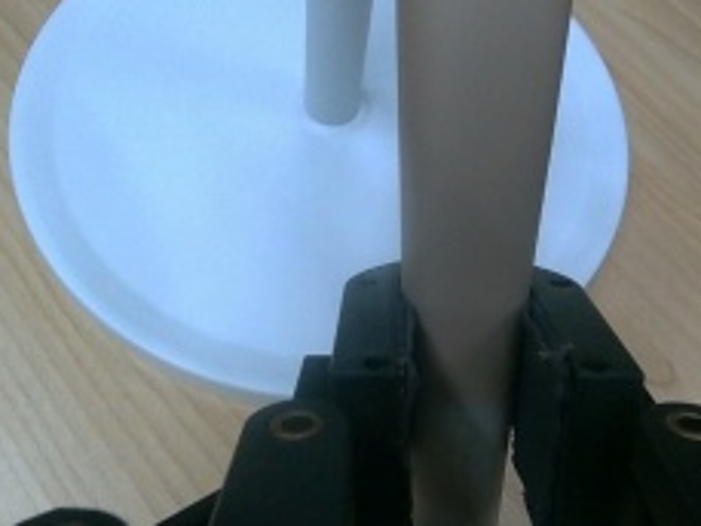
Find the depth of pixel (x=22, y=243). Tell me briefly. The depth is 21.5 centimeters.
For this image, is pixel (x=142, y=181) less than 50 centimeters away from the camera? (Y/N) Y
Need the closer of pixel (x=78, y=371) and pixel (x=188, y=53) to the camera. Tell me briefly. Pixel (x=78, y=371) is closer to the camera.
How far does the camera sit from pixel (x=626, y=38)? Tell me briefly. 27.2 centimeters or so.
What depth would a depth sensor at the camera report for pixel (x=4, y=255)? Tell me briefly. Approximately 21.3 centimeters.
